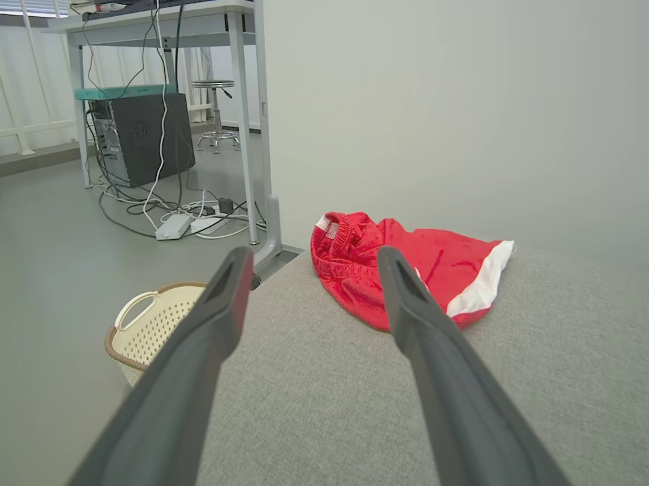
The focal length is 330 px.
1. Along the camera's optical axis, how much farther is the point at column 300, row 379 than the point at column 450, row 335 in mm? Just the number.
194
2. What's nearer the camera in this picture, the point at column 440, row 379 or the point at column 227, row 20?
point at column 440, row 379
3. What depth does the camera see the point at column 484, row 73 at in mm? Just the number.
709
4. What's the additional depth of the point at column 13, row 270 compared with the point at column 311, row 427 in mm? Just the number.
981
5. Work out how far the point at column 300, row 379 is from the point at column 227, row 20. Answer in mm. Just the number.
1233
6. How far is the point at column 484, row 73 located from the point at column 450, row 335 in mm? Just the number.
811
